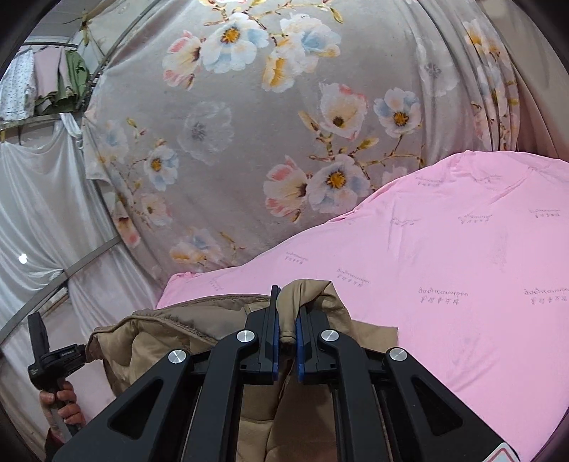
Between the sheet at (462, 249) and the spot at (200, 139), the more distant from the lens is the spot at (200, 139).
In the depth comparison of the spot at (451, 352) and the spot at (286, 242), the closer one is the spot at (451, 352).
The spot at (207, 150) is at a depth of 0.662 meters.
The distance from the camera to the spot at (426, 185) is 0.595 meters.
